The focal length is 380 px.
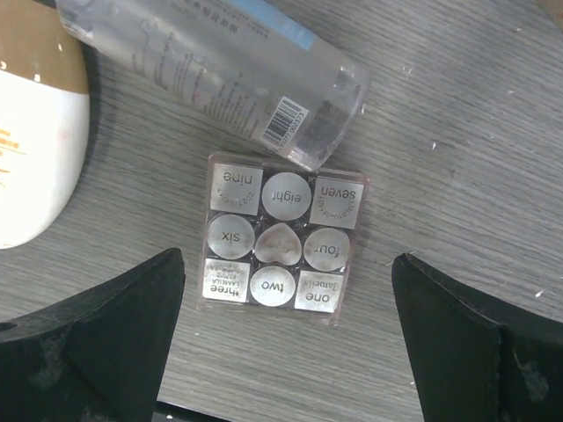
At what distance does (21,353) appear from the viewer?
6.2 cm

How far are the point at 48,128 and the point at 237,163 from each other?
0.067m

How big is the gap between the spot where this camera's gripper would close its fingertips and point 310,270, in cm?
1.9

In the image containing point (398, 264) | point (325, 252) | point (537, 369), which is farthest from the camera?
point (325, 252)

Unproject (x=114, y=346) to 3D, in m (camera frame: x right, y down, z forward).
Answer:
(-0.040, 0.033, 0.093)

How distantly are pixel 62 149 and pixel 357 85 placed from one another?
0.354 ft

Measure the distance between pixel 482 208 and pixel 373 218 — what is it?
4.9 centimetres

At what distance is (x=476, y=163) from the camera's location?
161 mm

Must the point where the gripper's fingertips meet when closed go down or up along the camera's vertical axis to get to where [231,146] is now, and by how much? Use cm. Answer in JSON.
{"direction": "up", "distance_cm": 4.7}

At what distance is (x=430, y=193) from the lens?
0.540ft

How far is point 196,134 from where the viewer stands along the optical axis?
0.158 m

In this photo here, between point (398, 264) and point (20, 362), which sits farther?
point (398, 264)

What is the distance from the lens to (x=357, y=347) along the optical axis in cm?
18.8

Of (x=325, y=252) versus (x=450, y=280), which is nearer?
(x=450, y=280)

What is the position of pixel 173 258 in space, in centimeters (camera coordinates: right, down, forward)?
(-3.9, 1.7, 14.0)

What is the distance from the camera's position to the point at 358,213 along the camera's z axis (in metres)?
0.155

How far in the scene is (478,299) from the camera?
94mm

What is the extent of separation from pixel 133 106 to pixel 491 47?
14.4cm

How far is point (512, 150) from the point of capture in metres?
0.159

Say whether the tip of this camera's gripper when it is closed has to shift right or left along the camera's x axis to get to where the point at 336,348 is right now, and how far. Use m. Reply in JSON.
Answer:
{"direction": "right", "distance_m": 0.025}

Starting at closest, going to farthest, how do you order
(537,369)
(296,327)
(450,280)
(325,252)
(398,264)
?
1. (537,369)
2. (450,280)
3. (398,264)
4. (325,252)
5. (296,327)

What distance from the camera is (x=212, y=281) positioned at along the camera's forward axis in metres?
0.164

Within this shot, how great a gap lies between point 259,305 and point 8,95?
12.1 cm

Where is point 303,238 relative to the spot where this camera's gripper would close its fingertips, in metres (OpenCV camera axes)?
(0.007, -0.008, 0.010)

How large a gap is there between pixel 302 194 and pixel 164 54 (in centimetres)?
7.1

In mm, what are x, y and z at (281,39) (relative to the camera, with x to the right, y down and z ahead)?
(0, -51, 114)

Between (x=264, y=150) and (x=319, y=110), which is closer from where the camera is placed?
(x=319, y=110)
